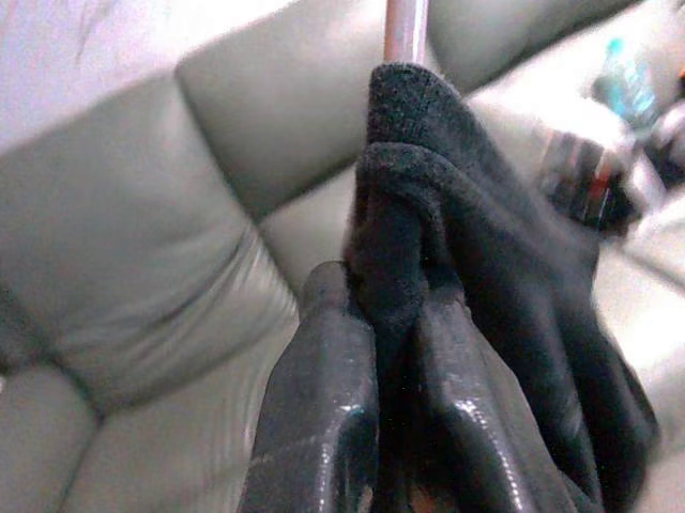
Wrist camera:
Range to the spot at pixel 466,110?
approximately 81 millimeters
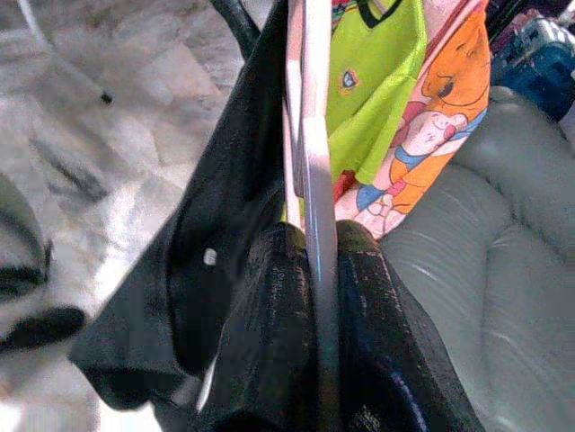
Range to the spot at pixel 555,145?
approximately 843 millimeters
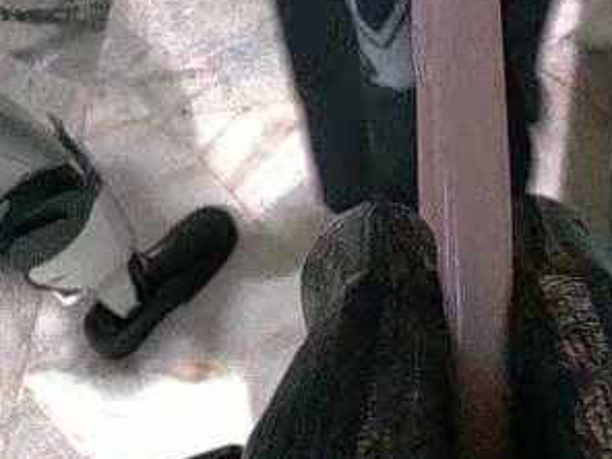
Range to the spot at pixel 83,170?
approximately 542 millimeters
